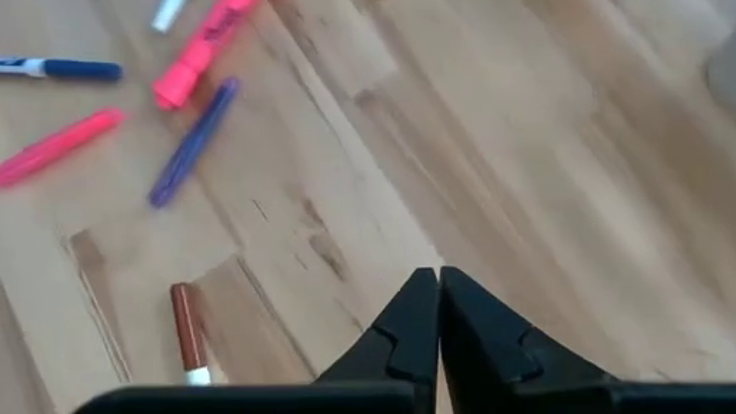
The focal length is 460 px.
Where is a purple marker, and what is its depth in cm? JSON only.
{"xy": [183, 160], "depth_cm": 26.9}
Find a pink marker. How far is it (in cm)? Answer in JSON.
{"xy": [50, 149], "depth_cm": 27.5}
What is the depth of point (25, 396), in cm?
25.0
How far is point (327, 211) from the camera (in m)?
0.264
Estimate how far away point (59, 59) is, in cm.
29.6
